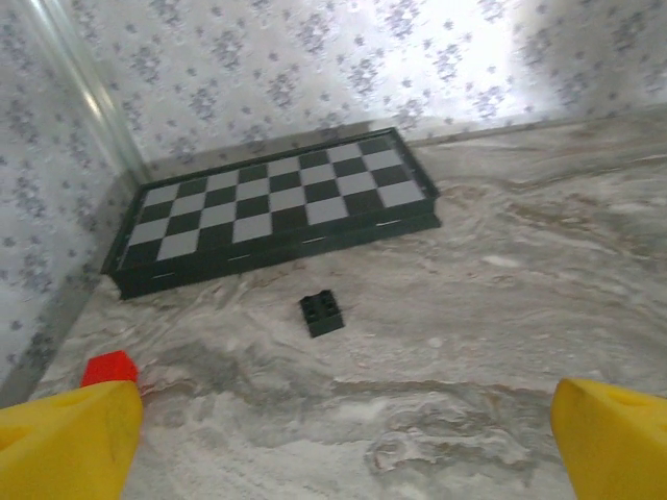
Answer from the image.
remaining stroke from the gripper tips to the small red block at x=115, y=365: 7 inches.
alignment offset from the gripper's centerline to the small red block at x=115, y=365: Left by 7 inches; down by 6 inches.
